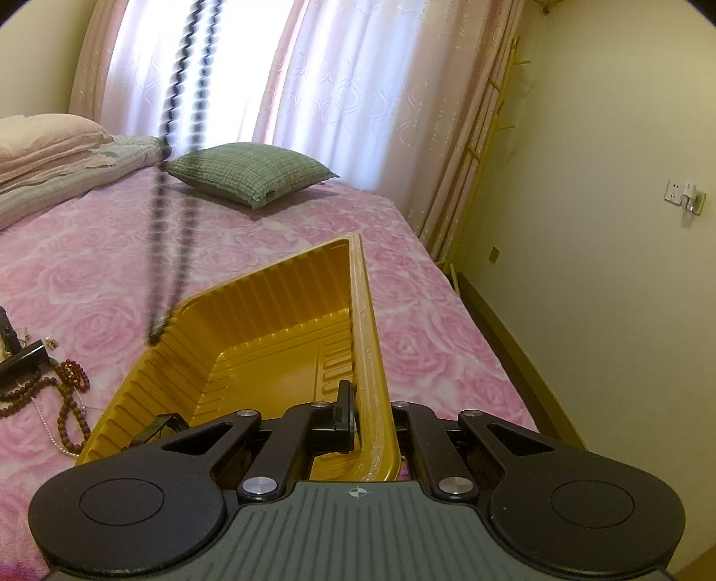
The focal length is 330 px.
Input: Compute the norm of the vector from the green plaid pillow at 251,172 to the pink rose bedspread at 425,335. I need it in cm.
Output: Approximately 63.4cm.
Input: Figure out whether the pink rose bedspread at 425,335 or the green plaid pillow at 251,172 is nearer the camera.
Output: It looks like the pink rose bedspread is nearer.
Input: Need depth of the yellow tray at 251,313 from the camera. I need it in cm.
Output: The yellow tray at 251,313 sits about 31.9cm away.
Input: Work out how far the spot at pixel 407,35 is from the camera's viewpoint. I need it in cm.
Output: Close to 137.5cm.
Input: If I'm looking through this camera, how far away is the spot at pixel 621,334? I need it in cm.
Output: The depth is 93.5cm.
Input: how far apart the yellow tray at 251,313 and the spot at pixel 281,68
I need it in cm.
Output: I'd say 169.0cm.
Input: Please verify whether the lens is less than 300cm from the spot at pixel 268,63. (yes/no)
Output: Yes.
